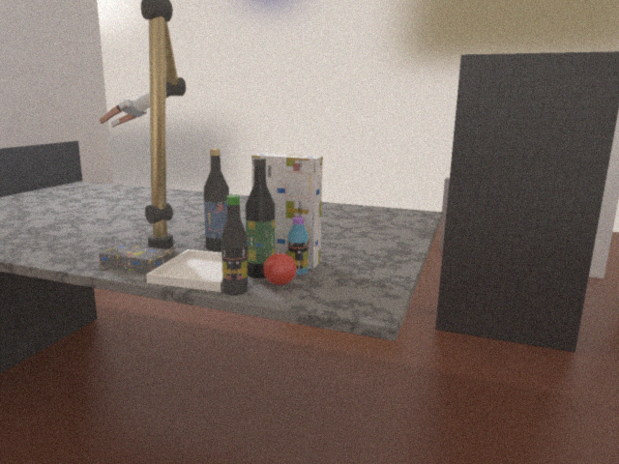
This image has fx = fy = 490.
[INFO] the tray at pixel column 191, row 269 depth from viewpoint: 1.30 metres
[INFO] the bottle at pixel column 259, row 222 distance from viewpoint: 1.21 metres
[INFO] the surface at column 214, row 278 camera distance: 1.23 metres
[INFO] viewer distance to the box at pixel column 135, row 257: 1.28 metres
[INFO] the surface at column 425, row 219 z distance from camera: 1.90 metres
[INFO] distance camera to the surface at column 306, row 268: 1.29 metres
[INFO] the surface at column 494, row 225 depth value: 2.57 metres
